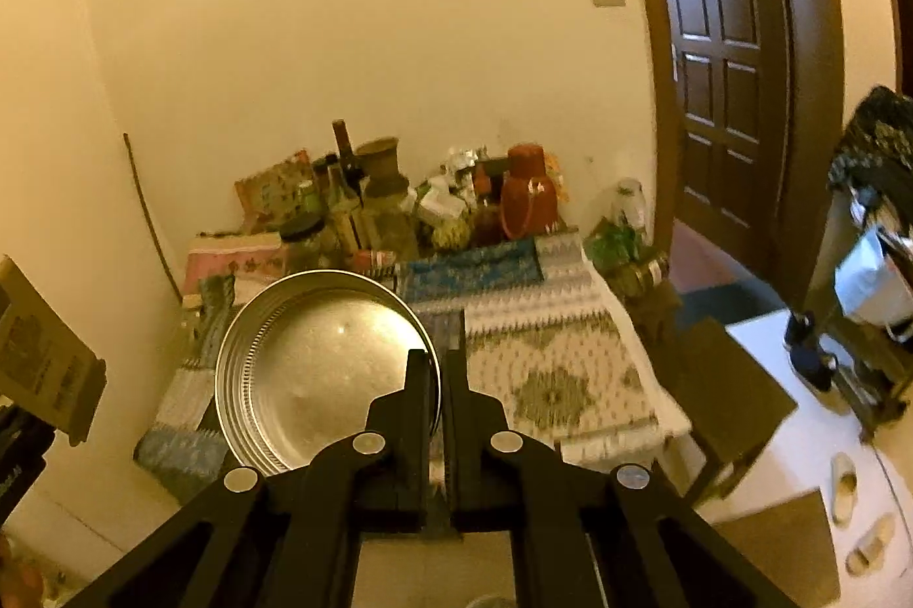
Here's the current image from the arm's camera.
Prompt: With view-space z negative in front of the camera, would the dark door at [728, 60] or the red flask at [528, 197] have a z of smaller magnitude? Answer the red flask at [528, 197] or the dark door at [728, 60].
Response: the red flask

Prompt: Of the left or right border of the picture, which does the round shallow metal tin at [314, 374] sit away from?
Response: right

Prompt: Would the dark door at [728, 60] take up less of the picture if it were relocated to the red flask at [528, 197]'s position?
Response: no

Prompt: If the two vertical halves of the frame changed places, would the dark door at [728, 60] be found to the left of the centre line?
Response: yes

Prompt: Suppose the red flask at [528, 197] slid a tiny bit left within the picture. Would its on-screen distance from the dark door at [728, 60] grow?
Response: yes

